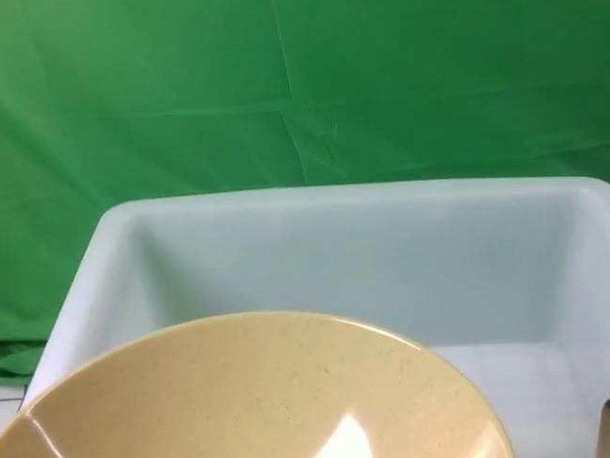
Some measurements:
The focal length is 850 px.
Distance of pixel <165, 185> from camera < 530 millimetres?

no

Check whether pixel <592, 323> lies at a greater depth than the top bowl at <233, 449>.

yes

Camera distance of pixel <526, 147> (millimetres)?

About 704 millimetres.

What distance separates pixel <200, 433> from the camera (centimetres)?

Its depth is about 42 centimetres.

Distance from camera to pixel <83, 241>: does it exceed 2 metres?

no

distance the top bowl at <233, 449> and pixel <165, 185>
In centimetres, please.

Just about 35 centimetres.

